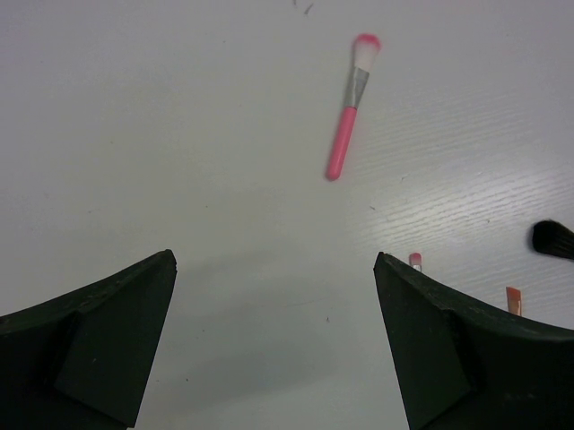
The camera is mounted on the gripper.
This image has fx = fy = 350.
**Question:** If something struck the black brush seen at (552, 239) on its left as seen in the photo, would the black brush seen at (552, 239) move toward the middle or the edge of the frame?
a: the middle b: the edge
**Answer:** b

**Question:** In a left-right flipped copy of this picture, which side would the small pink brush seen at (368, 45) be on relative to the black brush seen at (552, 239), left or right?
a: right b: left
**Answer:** a

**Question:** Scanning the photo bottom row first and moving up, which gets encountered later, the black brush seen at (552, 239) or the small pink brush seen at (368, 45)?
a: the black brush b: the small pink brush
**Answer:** b

